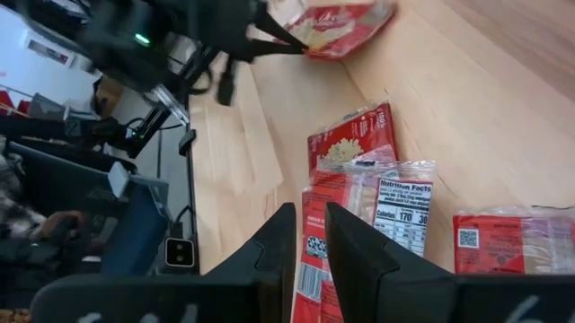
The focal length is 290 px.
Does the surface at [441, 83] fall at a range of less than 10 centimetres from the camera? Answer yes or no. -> no
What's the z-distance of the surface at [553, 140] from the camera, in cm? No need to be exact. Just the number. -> 20
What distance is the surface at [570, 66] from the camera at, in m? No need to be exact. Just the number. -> 0.20
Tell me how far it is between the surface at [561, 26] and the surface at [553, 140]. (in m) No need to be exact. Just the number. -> 0.09
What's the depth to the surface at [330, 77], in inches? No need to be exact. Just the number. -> 15
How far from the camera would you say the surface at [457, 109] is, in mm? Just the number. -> 249
